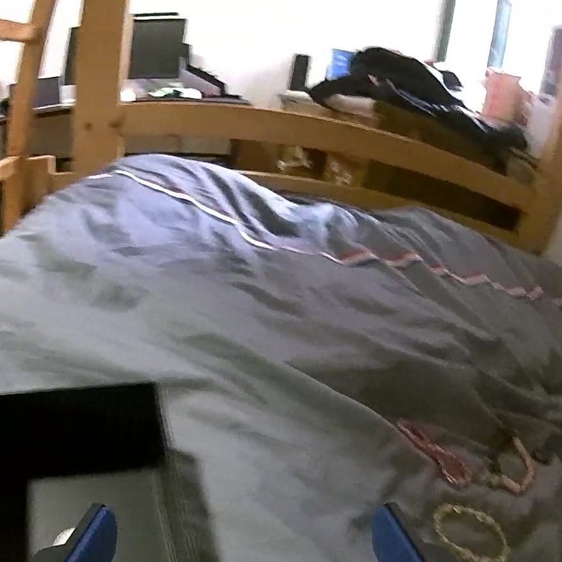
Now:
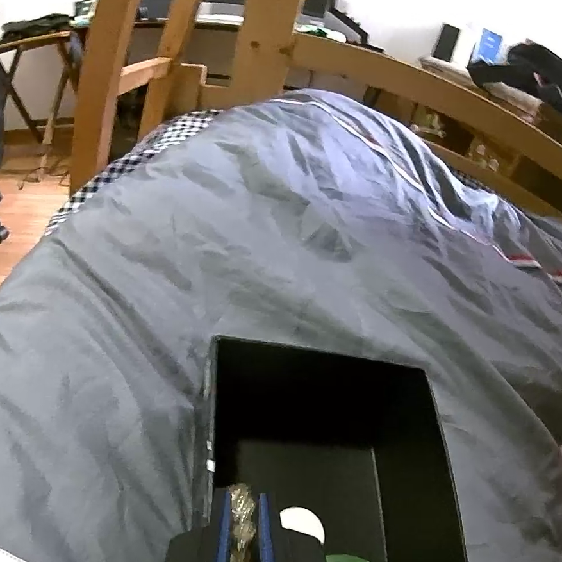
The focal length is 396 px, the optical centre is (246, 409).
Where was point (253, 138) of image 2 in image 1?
[50, 222]
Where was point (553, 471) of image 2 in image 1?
[387, 449]
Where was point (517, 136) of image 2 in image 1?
[357, 142]
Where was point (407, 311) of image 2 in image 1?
[188, 337]
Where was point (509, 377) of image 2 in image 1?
[313, 369]
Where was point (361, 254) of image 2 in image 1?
[146, 298]
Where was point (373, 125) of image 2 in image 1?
[181, 175]
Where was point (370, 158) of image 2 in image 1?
[171, 207]
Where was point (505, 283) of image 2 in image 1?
[330, 284]
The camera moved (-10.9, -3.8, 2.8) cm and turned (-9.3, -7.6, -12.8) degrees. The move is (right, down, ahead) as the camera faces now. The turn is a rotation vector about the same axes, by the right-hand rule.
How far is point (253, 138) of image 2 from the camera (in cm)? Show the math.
In image 1: (50, 222)
Lens distortion: too large to triangulate
Depth by eye ≈ 28.7 cm
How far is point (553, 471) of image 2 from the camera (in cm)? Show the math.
In image 1: (387, 449)
Lens distortion: too large to triangulate
Depth by eye ≈ 25.1 cm
